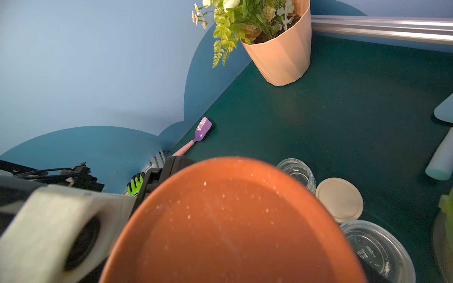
To bring the beige lid seen at (338, 195) over to the peach flowerpot seen at (280, 57), does the robot need to move it down or up in the image?
Answer:
up
Is the peach flowerpot seen at (280, 57) over to the right of my hand?
Answer:
yep
which direction does the beige lid seen at (338, 195) have to move sideways to be centered in the pic?
Answer:
left
